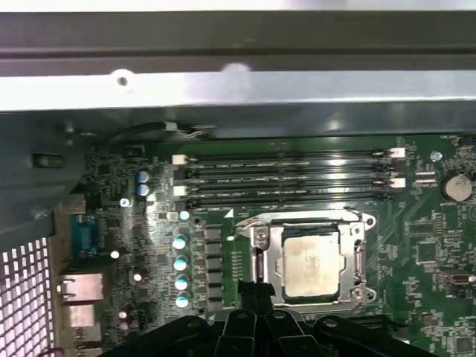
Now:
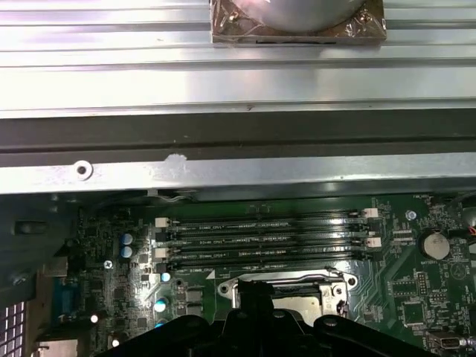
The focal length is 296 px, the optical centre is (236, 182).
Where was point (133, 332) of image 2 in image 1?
[153, 267]
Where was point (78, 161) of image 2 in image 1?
[117, 70]
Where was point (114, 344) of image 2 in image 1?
[135, 280]
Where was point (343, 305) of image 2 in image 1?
[361, 244]
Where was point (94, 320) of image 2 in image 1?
[115, 255]
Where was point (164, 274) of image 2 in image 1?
[182, 213]
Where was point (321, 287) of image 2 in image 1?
[340, 226]
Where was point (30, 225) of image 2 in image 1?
[47, 158]
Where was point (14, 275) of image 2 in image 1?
[35, 210]
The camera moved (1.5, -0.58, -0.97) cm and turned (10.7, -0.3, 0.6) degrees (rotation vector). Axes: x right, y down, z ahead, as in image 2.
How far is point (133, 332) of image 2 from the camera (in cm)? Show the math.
Same point in image 1: (153, 267)
Lens distortion: small
With the camera's turn undone = (153, 267) rotated by (-10.7, 0.3, -0.6) degrees = (150, 332)
Shift in x = 150 - 133 = 17 px
Pixels from centre = 150 - 236 = -86 px
Depth = (focal length * move right - pixels from centre * move ahead) / shift = (296 * 1.5 - (-86) * (-0.97)) / 17 = (444 - 83.42) / 17 = 360.58 / 17 = 21.2 cm
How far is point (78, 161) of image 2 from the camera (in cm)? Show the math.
Same point in image 1: (117, 70)
Lens distortion: small
With the camera's turn undone = (117, 70) rotated by (-10.7, 0.3, -0.6) degrees = (124, 131)
Shift in x = 124 - 78 = 46 px
Pixels from centre = 124 - 236 = -112 px
Depth = (focal length * move right - pixels from centre * move ahead) / shift = (296 * 1.5 - (-112) * (-0.97)) / 46 = (444 - 108.64) / 46 = 335.36 / 46 = 7.3 cm
